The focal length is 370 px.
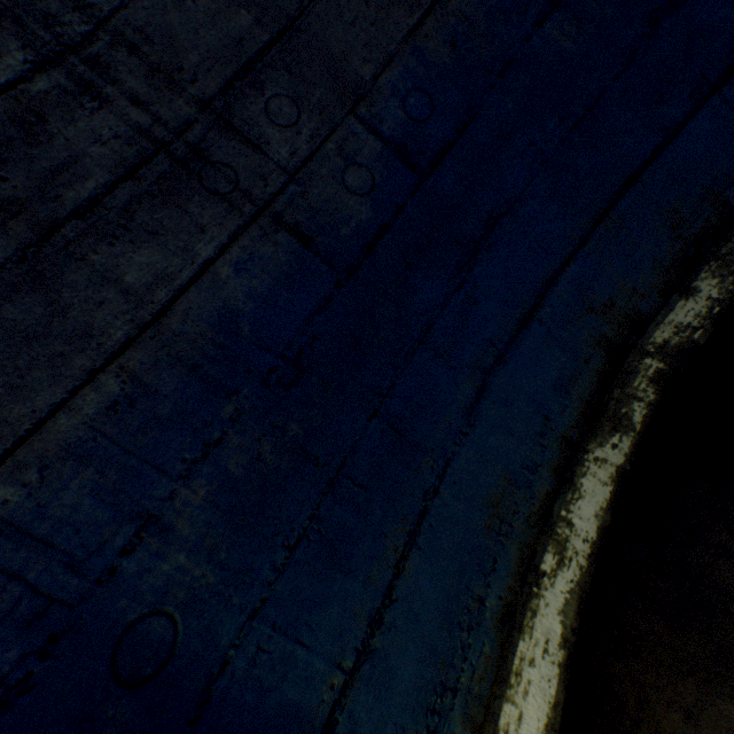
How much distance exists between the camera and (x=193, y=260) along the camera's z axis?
3.55ft

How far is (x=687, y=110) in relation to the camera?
138 cm

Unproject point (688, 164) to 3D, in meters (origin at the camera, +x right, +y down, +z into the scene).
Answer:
(1.26, -0.79, 1.43)

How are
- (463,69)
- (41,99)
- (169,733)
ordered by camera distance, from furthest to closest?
(463,69) → (41,99) → (169,733)

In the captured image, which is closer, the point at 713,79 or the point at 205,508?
the point at 205,508

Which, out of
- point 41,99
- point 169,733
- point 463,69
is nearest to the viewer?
point 169,733

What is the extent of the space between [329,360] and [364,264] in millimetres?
365

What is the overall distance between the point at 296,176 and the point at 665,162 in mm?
1424

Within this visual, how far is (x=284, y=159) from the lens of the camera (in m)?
1.22

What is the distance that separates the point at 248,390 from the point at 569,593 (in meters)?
1.23

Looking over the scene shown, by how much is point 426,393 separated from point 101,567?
0.98 meters

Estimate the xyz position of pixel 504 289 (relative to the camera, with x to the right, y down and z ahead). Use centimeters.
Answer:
(52, -29, 139)

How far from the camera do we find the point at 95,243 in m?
1.00

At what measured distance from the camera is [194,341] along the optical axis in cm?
104

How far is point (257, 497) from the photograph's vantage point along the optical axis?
3.26ft

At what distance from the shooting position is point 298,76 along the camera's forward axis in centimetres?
124

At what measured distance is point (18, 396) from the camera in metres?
0.85

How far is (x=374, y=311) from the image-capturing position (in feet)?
4.11

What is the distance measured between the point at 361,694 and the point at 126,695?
1.80 ft

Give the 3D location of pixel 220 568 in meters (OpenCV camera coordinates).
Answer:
(-0.36, 0.50, 0.91)

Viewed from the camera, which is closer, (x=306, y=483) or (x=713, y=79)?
(x=306, y=483)

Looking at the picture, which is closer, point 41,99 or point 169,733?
point 169,733

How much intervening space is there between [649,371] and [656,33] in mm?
1228
